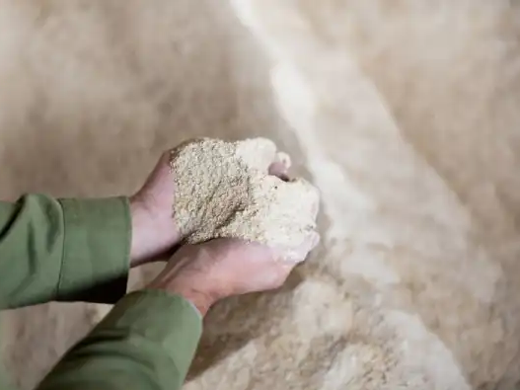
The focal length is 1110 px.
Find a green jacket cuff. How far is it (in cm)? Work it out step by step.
Position in the image: (95, 250)
Edges: (89, 301), (101, 198)
Size in pixels = sqrt((101 - 89)^2 + (301 - 198)^2) = 104 px
True size: about 10.1 cm
Distance = focal length * true size / size in pixels = 1110 * 10.1 / 104 = 107.8 cm
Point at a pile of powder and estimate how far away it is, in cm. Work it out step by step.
Position in the image: (240, 194)
Edges: (173, 170), (315, 225)
Size in pixels = sqrt((315 - 173)^2 + (225 - 170)^2) = 152 px
True size: about 15.5 cm
Distance = focal length * true size / size in pixels = 1110 * 15.5 / 152 = 113.2 cm
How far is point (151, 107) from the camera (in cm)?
135.8
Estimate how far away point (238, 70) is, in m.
1.333
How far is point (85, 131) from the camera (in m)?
1.362
